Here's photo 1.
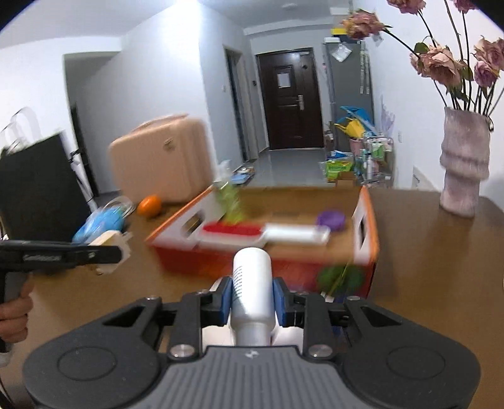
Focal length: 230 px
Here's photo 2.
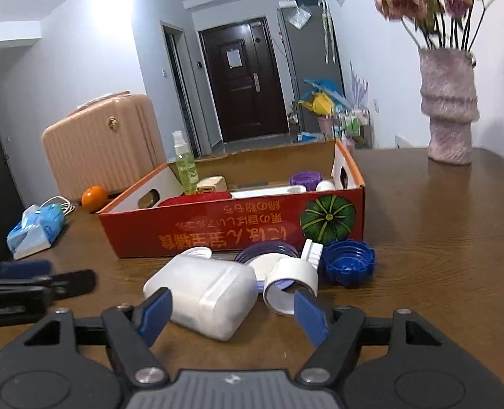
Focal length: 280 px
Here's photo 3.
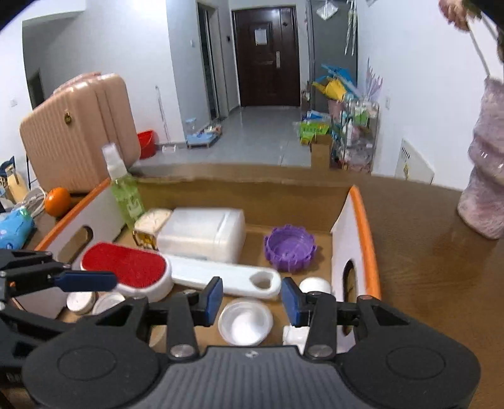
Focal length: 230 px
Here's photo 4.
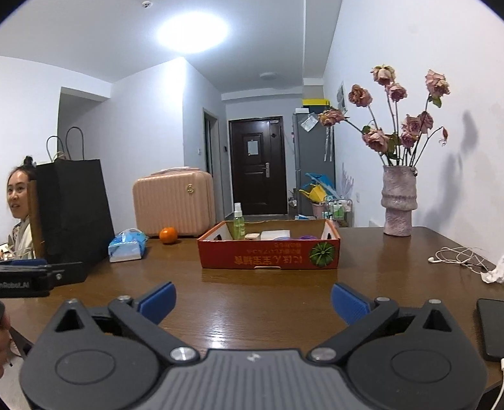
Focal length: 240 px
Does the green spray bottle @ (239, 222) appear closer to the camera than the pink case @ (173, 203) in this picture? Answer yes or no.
yes
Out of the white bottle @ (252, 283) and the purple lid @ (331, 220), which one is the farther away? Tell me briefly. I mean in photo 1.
The farther one is the purple lid.
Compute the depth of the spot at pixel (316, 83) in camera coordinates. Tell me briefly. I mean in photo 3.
It's about 2133mm away.
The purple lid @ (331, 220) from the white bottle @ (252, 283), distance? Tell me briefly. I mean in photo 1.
Somewhere around 321mm.
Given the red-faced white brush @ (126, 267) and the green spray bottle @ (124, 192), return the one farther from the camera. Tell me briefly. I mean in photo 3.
The green spray bottle is farther.
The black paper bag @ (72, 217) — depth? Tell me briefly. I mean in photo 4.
527mm.
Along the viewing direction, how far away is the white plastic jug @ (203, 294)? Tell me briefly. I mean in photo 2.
208mm.
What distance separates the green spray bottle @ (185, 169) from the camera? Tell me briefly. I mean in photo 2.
That's 489mm.
